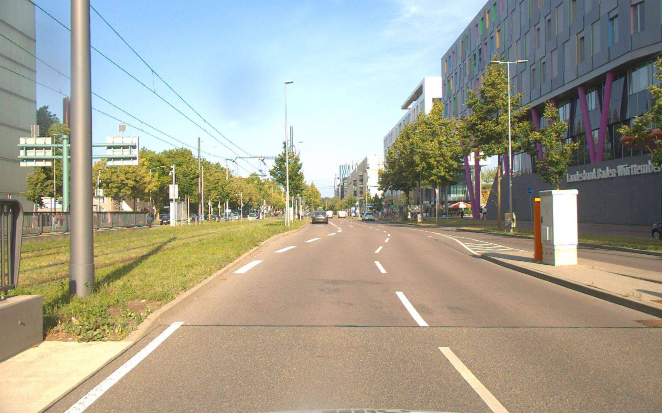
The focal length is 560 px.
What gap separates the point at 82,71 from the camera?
8.51 meters

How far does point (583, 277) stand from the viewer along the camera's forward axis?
36.7 feet

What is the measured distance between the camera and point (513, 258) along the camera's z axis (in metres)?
15.5

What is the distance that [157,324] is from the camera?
6.97 meters

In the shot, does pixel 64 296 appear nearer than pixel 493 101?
Yes

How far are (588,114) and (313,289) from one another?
149 feet

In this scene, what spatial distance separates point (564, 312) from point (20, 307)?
7076 mm

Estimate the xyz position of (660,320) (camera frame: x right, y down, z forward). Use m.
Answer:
(4.47, 1.55, 7.68)

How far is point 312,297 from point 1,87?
6452cm

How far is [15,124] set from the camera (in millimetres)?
63689

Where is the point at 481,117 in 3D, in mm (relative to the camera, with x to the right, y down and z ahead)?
(10149, -5737, 38948)

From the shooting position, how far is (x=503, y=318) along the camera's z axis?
7784 mm

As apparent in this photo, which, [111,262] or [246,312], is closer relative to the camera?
[246,312]

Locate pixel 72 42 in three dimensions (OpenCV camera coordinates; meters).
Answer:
(-4.05, -2.34, 8.52)

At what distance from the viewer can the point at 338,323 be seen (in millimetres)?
7326

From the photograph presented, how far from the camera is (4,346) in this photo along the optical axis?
5.33m

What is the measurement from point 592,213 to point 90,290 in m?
46.8

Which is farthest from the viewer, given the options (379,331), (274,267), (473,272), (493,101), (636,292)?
(493,101)

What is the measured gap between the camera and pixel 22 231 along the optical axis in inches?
242

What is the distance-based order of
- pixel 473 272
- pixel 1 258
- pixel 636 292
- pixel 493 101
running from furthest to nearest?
pixel 493 101 > pixel 473 272 > pixel 636 292 > pixel 1 258

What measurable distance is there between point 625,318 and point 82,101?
28.1ft

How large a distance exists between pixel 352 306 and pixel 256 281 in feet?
11.6

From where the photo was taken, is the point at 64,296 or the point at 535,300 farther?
the point at 535,300
